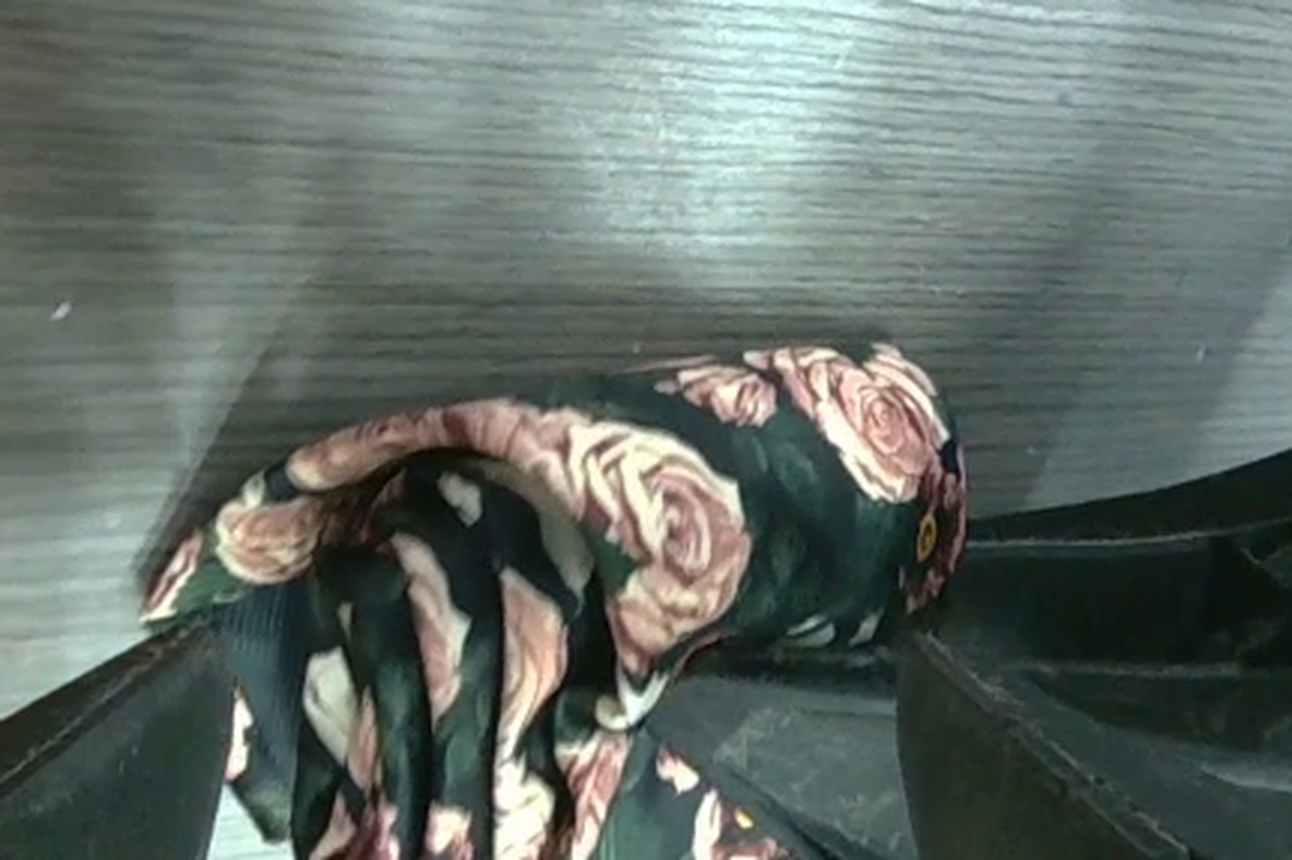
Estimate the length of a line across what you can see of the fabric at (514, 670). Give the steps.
Physical span ≈ 10.7 cm
Endpoints: (245, 808), (955, 446)
Apparent span = sqrt((955 - 245)^2 + (808 - 446)^2) = 797 px
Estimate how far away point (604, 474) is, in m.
0.14
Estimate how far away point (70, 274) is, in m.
0.15
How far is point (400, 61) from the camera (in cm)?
14.5
